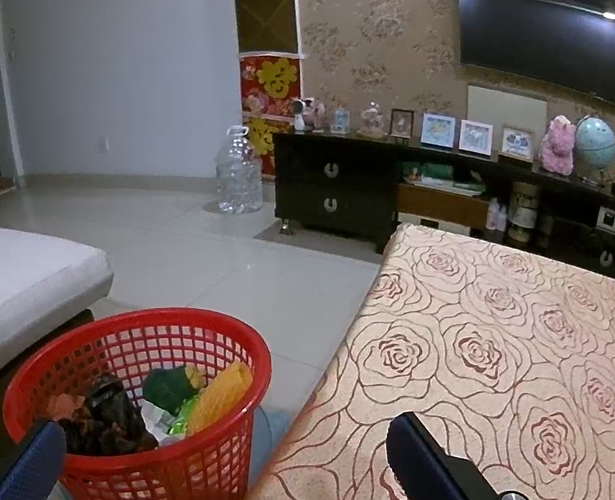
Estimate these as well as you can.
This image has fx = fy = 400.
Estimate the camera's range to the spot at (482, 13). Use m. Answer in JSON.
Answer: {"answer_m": 1.35}
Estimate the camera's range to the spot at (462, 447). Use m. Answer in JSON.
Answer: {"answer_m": 0.30}
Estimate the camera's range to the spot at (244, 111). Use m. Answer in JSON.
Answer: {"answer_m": 2.05}
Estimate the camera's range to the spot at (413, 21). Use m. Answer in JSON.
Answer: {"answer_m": 1.59}
